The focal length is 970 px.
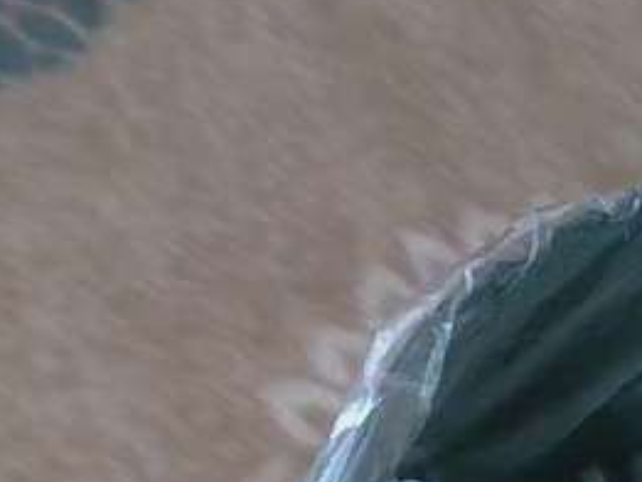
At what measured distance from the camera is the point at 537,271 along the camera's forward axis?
0.212 metres

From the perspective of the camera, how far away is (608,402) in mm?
253

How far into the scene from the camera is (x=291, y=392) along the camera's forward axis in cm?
51.7

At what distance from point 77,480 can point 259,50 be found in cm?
30.9

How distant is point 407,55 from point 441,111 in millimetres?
49

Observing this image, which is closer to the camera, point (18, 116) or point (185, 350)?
point (185, 350)

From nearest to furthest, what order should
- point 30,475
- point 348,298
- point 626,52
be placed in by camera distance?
point 30,475, point 348,298, point 626,52

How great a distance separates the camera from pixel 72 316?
20.17 inches

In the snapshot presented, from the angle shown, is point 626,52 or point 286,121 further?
point 626,52

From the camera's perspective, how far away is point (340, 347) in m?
0.538

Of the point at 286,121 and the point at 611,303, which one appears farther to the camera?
the point at 286,121

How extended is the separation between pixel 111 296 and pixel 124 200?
0.063 metres

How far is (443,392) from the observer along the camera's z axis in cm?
22.5

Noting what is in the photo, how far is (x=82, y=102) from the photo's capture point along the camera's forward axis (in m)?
0.590

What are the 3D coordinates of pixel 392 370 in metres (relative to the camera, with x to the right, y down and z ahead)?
(0.014, 0.025, 0.186)

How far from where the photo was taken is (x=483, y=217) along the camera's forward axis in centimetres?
61.1

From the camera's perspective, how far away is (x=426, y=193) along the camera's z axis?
611 mm

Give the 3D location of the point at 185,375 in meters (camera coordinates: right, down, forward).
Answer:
(-0.072, 0.071, 0.508)

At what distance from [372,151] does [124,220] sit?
164 millimetres

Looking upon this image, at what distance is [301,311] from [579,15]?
333 millimetres

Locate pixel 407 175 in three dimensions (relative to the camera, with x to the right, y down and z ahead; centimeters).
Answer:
(5.3, -3.9, 61.5)

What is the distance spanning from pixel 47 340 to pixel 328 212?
18.3cm

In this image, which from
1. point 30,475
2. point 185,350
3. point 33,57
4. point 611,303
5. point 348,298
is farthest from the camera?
point 33,57
